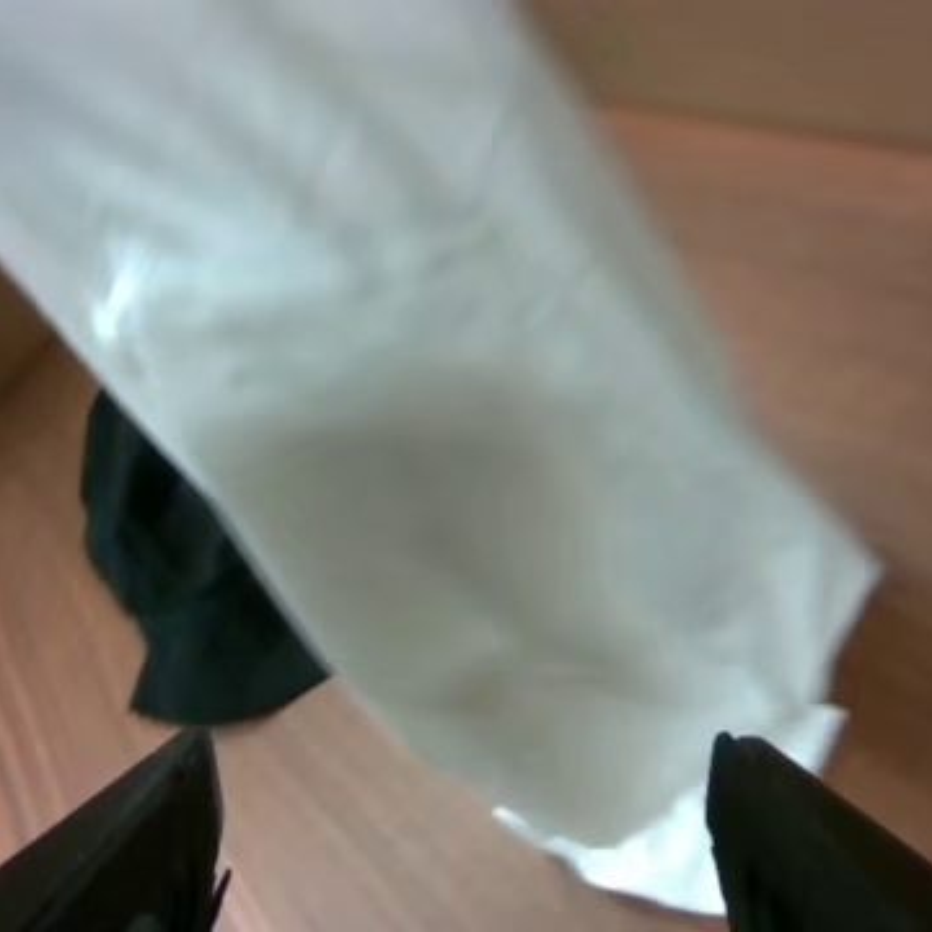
Measured along the approach axis, the fingertips are short of the black garment at <229, 664> by 298 mm.
The off-center distance of the black garment at <229, 664> from the gripper centerline is 141 mm to the left.
